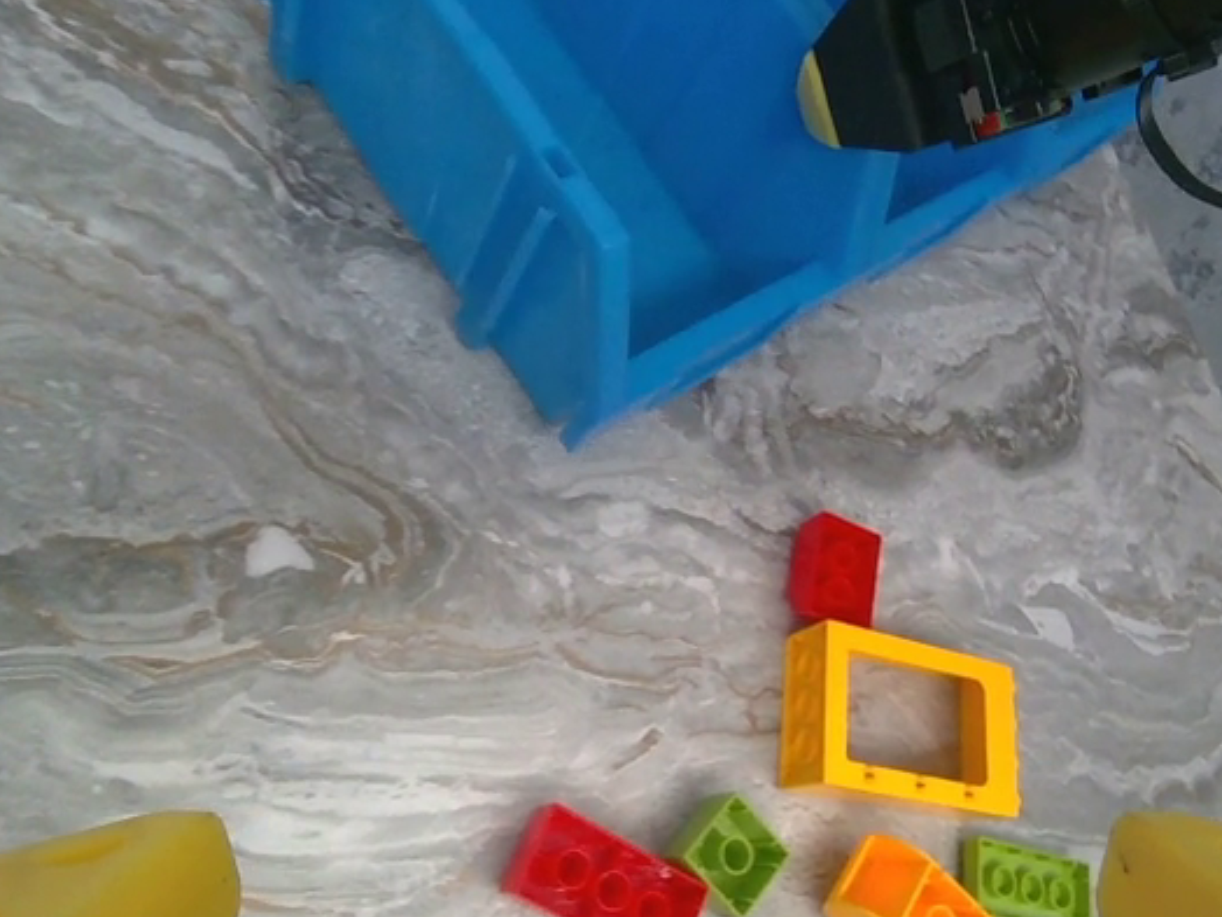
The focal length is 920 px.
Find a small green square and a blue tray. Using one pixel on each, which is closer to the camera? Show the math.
Small green square: pixel (726, 845), depth ≈ 33.4 cm
Blue tray: pixel (581, 131), depth ≈ 42.5 cm
Depths: 33.4 < 42.5
Answer: small green square
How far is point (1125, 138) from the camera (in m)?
0.656
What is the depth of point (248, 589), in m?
0.307
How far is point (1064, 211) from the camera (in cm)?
58.4
